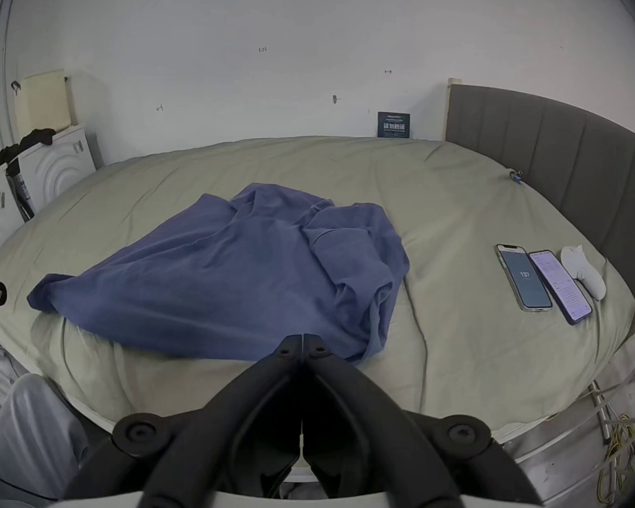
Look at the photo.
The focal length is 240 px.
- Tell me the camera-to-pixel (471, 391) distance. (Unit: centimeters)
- 18.5 cm
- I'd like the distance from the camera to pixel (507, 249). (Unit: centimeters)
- 34.2 cm
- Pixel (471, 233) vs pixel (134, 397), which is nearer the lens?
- pixel (134, 397)
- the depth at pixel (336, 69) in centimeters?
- 90.5 cm
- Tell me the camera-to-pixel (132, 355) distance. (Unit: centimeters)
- 19.9 cm
